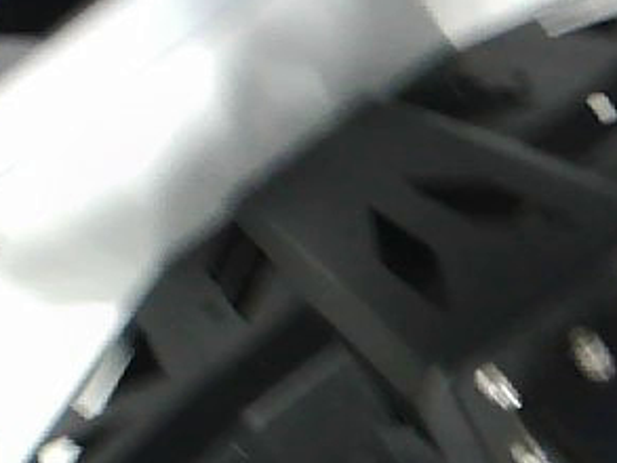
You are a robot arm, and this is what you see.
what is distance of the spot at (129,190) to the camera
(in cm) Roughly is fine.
Its depth is about 46 centimetres.
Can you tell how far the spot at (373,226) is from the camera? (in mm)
Looks like 364 millimetres.
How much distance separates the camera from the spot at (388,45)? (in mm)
I'd estimate 466 millimetres.
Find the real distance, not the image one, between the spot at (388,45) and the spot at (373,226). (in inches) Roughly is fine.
Around 5 inches.
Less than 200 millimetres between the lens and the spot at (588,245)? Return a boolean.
False
